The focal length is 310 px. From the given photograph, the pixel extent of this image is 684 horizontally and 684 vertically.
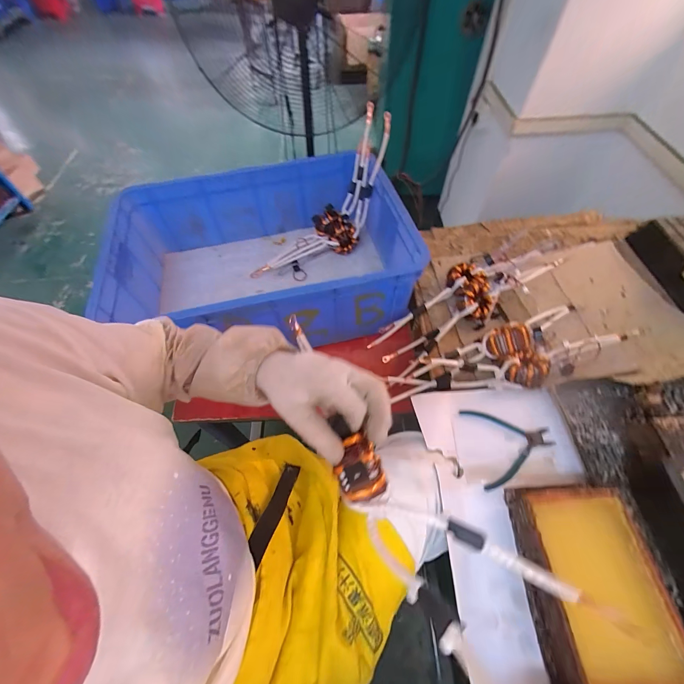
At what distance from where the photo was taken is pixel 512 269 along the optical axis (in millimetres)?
712

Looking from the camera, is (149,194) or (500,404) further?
(149,194)

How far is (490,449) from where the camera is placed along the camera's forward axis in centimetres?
50.5

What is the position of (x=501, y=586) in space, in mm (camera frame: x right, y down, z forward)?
(214, 328, 413)

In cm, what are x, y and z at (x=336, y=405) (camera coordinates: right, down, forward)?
(-0.5, 5.7, 27.9)

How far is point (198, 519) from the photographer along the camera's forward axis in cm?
26.0

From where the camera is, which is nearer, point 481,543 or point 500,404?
point 481,543

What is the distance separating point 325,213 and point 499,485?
2.329 ft

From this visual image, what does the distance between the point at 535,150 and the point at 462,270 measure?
844 millimetres

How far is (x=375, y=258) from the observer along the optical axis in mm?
889

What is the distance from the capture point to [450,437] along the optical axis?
50.7 cm

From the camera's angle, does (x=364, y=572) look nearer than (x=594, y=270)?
Yes

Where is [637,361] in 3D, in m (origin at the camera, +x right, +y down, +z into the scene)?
(0.536, 0.034, 0.564)

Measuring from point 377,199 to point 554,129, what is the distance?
0.822 m

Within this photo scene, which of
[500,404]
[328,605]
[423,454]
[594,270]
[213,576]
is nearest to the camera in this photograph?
[213,576]

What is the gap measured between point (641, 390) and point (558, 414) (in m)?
0.137

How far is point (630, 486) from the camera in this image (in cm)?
47.6

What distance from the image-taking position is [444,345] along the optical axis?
64.7cm

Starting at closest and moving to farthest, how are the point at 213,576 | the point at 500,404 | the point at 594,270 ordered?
the point at 213,576 → the point at 500,404 → the point at 594,270

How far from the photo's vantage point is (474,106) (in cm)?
126.7

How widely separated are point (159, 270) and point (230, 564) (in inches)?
29.53

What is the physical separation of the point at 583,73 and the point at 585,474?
120.8 centimetres

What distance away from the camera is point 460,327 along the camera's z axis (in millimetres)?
670
